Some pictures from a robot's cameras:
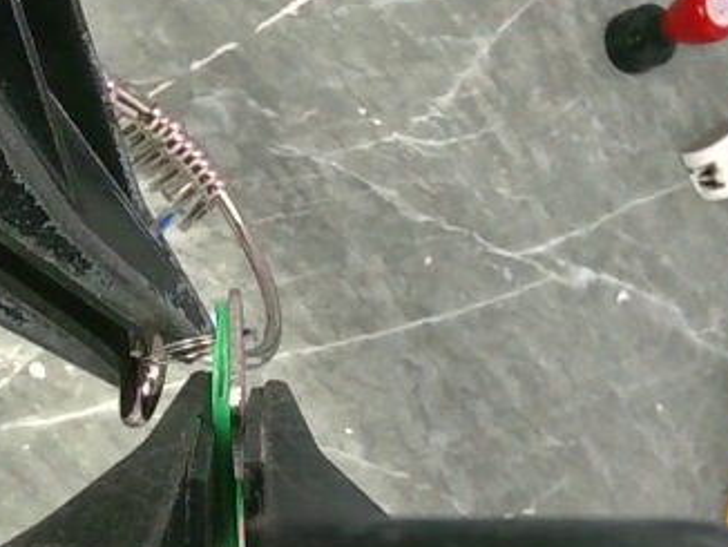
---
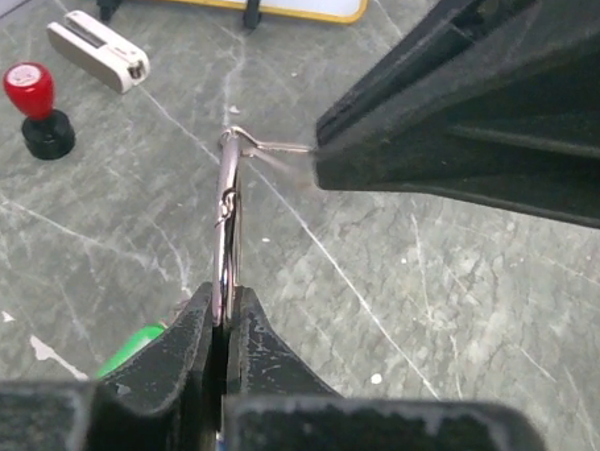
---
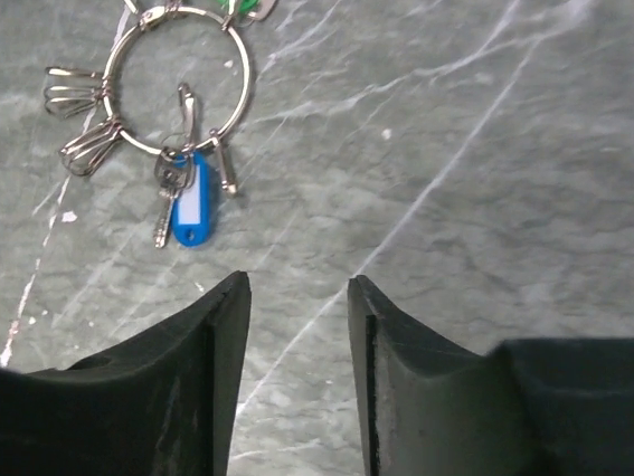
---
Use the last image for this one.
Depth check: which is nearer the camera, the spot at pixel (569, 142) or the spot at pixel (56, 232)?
the spot at pixel (569, 142)
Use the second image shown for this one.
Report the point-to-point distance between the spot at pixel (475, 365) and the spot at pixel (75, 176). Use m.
0.339 m
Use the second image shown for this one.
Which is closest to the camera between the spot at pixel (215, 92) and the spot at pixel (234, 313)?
the spot at pixel (234, 313)
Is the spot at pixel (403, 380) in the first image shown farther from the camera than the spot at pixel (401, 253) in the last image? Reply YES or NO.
YES
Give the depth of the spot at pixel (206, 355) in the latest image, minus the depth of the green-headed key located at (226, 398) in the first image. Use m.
-0.031 m
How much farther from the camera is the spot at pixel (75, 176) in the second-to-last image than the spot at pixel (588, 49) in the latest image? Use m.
0.204 m
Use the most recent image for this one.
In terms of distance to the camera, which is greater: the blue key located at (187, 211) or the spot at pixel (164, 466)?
the blue key located at (187, 211)
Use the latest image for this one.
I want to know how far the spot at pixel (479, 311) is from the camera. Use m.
0.206 m
